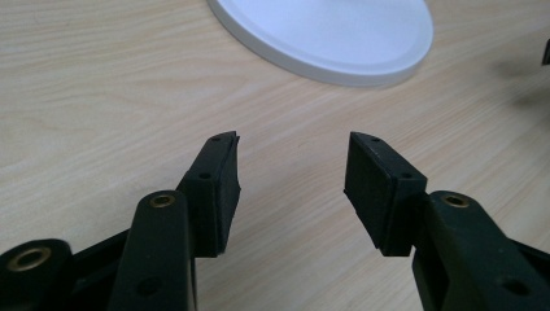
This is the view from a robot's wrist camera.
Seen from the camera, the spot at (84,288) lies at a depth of 6 centimeters.
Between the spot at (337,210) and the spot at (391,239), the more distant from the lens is the spot at (337,210).
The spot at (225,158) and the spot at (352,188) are 5 centimeters apart.
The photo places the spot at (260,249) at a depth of 14 centimeters.
